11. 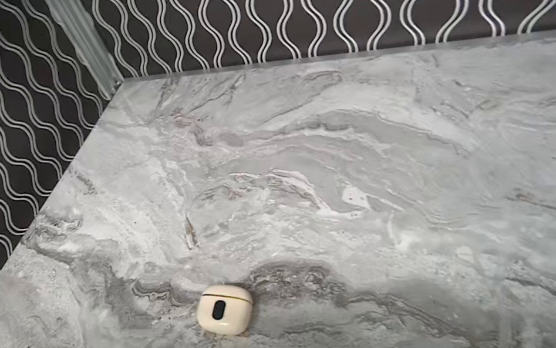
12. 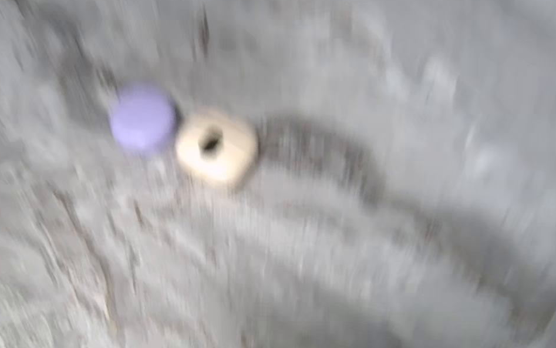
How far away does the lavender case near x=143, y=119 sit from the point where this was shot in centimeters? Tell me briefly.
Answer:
About 27.8cm from the camera.
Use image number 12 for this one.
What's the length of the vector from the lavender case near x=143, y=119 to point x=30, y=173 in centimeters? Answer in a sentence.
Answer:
I get 9.6cm.
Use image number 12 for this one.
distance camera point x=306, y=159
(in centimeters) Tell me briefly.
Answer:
Roughly 29.9cm.
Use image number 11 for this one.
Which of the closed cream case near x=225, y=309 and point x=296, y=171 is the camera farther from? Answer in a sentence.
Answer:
Point x=296, y=171 is deeper.
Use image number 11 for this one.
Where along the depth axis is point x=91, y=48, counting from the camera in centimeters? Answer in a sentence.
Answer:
The camera is 73.5cm from point x=91, y=48.
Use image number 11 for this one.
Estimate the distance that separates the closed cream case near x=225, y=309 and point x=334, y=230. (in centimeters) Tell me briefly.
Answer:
Estimated: 13.7cm.
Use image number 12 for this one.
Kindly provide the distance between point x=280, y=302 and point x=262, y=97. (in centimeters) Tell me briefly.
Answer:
Estimated: 15.3cm.
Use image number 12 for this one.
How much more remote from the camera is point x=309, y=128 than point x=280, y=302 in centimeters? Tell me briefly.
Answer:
Just about 6.9cm.
